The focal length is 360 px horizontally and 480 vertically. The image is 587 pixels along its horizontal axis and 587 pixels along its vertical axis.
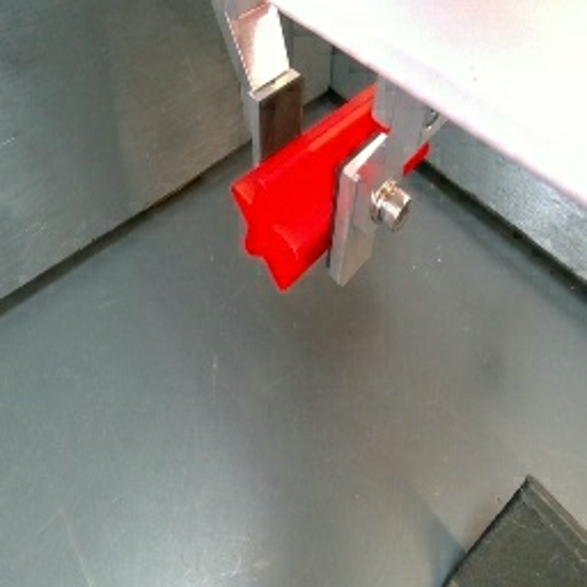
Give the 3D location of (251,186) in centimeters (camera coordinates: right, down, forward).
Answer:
(-1.2, -2.9, 12.6)

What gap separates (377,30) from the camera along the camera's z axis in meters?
0.076

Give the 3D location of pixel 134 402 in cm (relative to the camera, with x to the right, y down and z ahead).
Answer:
(-7.1, 3.7, 16.6)

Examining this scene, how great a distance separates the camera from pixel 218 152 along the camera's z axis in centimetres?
23.4

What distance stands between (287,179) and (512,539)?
122 mm

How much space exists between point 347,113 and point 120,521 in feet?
0.507

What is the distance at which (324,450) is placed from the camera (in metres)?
0.160

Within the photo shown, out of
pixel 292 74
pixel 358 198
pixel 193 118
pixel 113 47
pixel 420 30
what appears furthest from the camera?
pixel 193 118

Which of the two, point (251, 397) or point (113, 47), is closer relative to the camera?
point (251, 397)

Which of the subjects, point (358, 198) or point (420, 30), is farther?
point (358, 198)

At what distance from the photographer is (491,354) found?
18.6cm

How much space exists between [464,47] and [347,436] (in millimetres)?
128

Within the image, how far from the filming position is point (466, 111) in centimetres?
6.8

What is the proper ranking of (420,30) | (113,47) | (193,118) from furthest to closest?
(193,118)
(113,47)
(420,30)

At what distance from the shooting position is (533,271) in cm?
21.4

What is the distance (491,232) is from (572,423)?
0.095 metres

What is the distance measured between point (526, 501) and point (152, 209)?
215mm

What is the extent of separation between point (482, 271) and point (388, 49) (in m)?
0.169

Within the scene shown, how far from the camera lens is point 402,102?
0.347ft

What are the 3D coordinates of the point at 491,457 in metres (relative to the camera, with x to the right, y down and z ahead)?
(0.093, 0.055, 0.161)

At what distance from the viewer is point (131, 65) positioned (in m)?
0.203

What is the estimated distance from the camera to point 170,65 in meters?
0.214

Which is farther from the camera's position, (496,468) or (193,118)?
(193,118)
